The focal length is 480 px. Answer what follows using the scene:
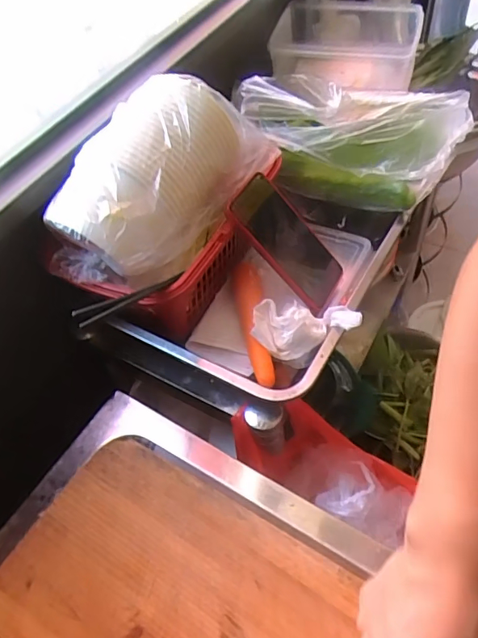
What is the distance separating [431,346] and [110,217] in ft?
2.560

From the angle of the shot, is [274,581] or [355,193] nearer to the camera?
[274,581]

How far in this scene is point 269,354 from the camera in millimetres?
501

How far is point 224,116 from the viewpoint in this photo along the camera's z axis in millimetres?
498

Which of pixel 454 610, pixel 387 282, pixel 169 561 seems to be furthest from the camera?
pixel 387 282

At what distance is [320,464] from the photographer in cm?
60.4

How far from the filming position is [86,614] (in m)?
0.396

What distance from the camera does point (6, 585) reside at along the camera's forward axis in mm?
416

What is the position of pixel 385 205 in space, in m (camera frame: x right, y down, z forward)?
(0.184, -0.143, 0.605)

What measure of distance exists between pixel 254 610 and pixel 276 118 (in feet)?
1.677

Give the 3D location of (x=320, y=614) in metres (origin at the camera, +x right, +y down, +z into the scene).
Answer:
(0.064, 0.232, 0.377)

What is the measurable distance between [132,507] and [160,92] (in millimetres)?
403

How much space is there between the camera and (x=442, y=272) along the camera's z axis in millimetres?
1551

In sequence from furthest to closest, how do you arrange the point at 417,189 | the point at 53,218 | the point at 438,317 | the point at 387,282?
1. the point at 438,317
2. the point at 387,282
3. the point at 417,189
4. the point at 53,218

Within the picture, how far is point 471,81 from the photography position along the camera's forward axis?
3.502 feet

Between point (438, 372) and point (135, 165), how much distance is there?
0.325m

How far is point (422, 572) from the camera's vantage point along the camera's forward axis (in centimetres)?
29.1

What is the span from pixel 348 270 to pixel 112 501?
0.382 m

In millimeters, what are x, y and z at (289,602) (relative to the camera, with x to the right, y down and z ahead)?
(40, 226, 383)

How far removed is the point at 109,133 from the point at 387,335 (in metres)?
0.704

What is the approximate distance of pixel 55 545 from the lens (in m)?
0.431

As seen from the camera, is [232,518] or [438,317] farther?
[438,317]
